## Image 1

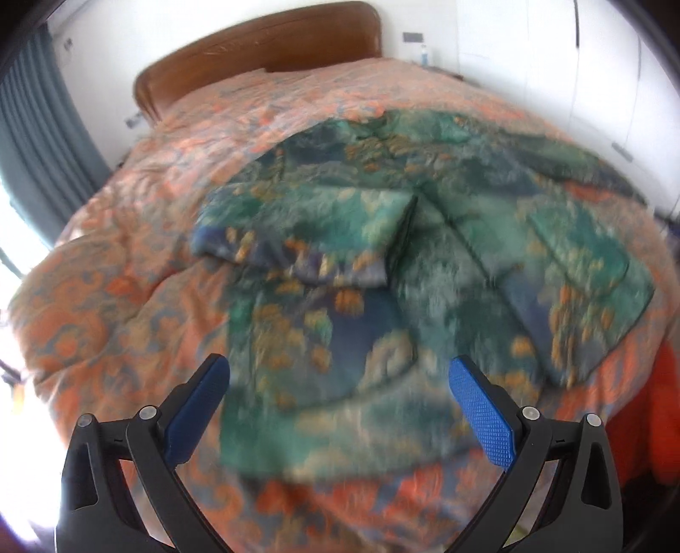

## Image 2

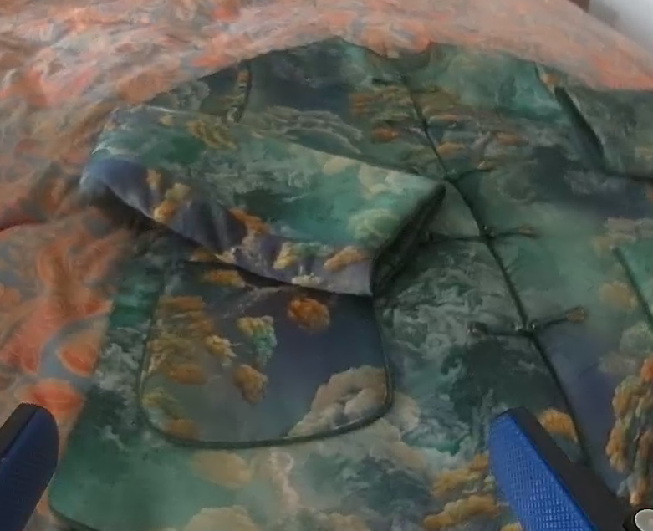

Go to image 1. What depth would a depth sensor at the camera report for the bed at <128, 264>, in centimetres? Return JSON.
{"result_cm": 37.2}

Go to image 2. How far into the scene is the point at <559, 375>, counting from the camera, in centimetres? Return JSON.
{"result_cm": 27.4}

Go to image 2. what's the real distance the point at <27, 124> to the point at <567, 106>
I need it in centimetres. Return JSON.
{"result_cm": 64.2}

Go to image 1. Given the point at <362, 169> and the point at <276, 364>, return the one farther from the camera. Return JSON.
{"result": "point at <362, 169>"}

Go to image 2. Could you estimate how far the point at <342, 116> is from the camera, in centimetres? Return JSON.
{"result_cm": 52.0}

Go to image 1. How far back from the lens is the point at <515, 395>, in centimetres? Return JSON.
{"result_cm": 15.1}

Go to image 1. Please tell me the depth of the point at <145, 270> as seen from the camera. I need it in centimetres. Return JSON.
{"result_cm": 36.2}

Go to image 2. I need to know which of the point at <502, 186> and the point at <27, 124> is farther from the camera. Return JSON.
{"result": "point at <27, 124>"}

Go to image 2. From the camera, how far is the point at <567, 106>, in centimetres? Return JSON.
{"result_cm": 52.2}

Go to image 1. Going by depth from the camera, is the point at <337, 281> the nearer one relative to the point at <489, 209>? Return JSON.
{"result": true}

